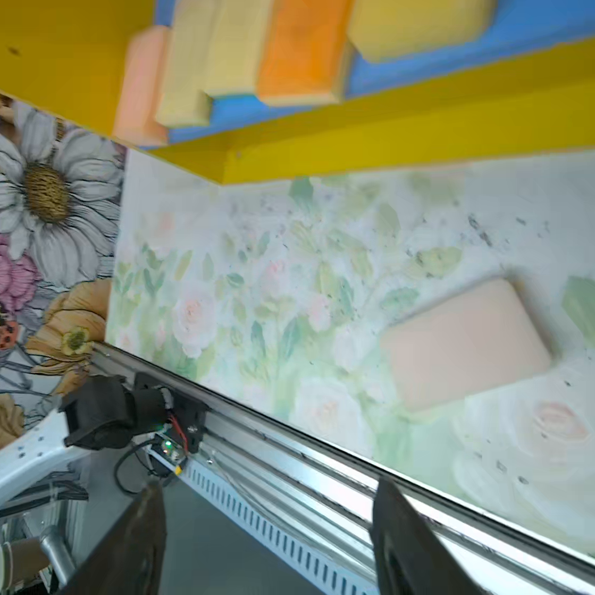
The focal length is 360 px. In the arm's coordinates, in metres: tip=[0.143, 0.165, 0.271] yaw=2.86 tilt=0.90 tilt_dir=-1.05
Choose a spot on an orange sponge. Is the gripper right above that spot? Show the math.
Orange sponge: pixel (307, 53)
Going straight down, the gripper lands at: (479, 391)
Error right in the image ≈ -0.055 m
Error up in the image ≈ 0.211 m
Image right, in the arm's axes = (cos(yaw), sin(yaw)) = (cos(2.86), sin(2.86)) = (-0.961, 0.278)
Image up, in the arm's axes = (-sin(yaw), cos(yaw)) = (-0.278, -0.961)
Move = error right × image right + error up × image up = -0.055 × (-0.961, 0.278) + 0.211 × (-0.278, -0.961) = (-0.006, -0.218) m
Target = tip + move = (0.143, 0.165) + (-0.006, -0.218) = (0.137, -0.053) m
Length of the move = √((-0.006)² + (-0.218)²) = 0.218 m
Lined up (within 0.02 m)? 0.218 ≥ 0.02, so no
